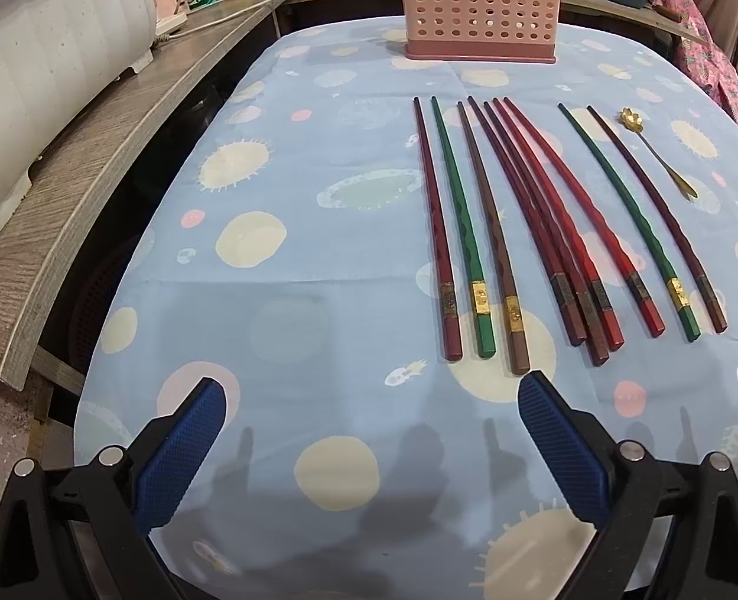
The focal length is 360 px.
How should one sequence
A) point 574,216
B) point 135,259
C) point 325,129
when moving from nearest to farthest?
point 574,216
point 135,259
point 325,129

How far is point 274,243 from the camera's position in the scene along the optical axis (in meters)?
0.216

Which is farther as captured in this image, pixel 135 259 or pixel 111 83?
pixel 111 83

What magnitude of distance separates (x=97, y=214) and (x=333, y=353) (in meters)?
0.179

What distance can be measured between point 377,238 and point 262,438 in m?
0.126

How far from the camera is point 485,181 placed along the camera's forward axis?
8.69 inches

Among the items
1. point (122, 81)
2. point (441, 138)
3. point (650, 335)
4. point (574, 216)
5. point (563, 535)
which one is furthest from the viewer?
point (122, 81)

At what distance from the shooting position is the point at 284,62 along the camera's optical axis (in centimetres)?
38.0

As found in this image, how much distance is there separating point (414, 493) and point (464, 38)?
42.0cm

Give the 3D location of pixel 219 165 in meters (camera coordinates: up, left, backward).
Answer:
(0.111, 0.126, -0.272)

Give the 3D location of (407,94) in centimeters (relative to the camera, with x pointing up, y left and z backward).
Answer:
(18.9, -3.6, -29.7)

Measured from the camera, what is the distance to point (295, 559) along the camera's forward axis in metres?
0.122

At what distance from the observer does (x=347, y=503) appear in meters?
0.135

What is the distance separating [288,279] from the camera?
0.658 ft

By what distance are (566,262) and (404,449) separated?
0.428 ft

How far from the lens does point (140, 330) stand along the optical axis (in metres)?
0.193

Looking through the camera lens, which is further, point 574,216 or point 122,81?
point 122,81

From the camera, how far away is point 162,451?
0.074m

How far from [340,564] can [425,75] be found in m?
0.398

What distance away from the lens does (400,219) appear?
0.706ft

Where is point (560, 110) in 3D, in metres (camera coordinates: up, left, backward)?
(0.169, -0.176, -0.265)

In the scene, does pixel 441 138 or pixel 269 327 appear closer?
pixel 269 327

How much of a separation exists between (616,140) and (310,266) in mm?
273
